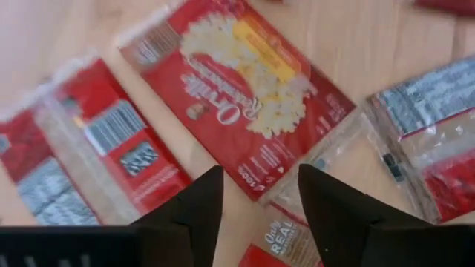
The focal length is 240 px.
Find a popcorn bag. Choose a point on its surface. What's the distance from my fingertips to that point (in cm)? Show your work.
Where the fingertips would meet: at (261, 177), depth ≈ 11.0 cm
Popcorn bag: at (94, 170), depth ≈ 17.1 cm
Ahead = object depth - fingertip depth = 17.1 - 11.0 = 6.1 cm
Right of the fingertips ≈ -11.4 cm
Down from the fingertips ≈ 0.6 cm
Straight-line distance = sqrt(ahead^2 + right^2 + down^2) = sqrt(6.1^2 + (-11.4)^2 + 0.6^2) = 12.9 cm
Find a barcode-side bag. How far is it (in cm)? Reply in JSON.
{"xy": [421, 112], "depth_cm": 18.2}
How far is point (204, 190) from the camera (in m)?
0.078
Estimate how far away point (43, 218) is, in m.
0.166
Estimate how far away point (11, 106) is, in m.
0.192
